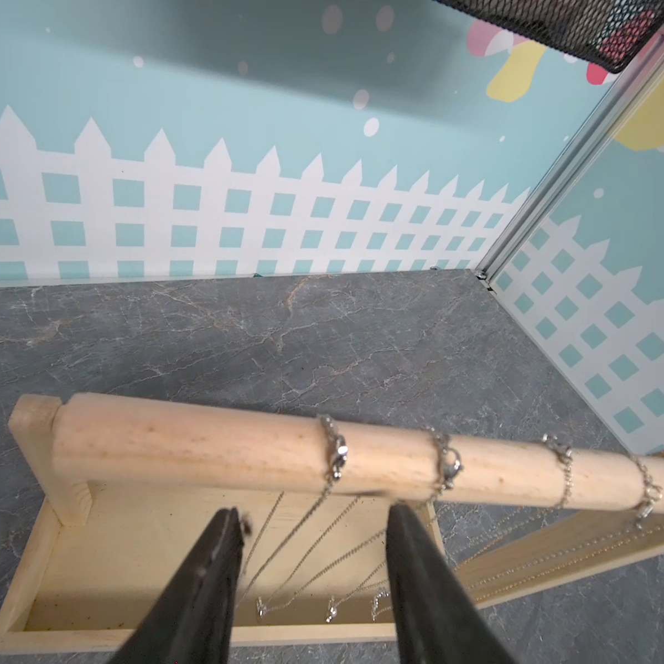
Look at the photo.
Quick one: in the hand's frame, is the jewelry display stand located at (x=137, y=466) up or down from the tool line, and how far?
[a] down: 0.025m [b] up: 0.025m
b
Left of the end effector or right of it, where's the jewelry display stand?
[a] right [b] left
b
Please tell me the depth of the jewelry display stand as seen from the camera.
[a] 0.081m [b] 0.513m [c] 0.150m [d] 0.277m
a
